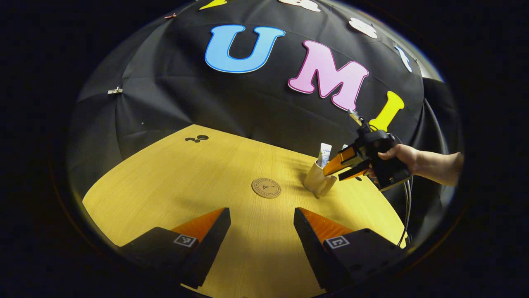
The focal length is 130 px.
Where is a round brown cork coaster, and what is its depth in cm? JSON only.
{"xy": [266, 187], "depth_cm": 34.9}
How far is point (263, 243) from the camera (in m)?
0.19
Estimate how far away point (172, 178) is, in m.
0.26
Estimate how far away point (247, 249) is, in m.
0.17
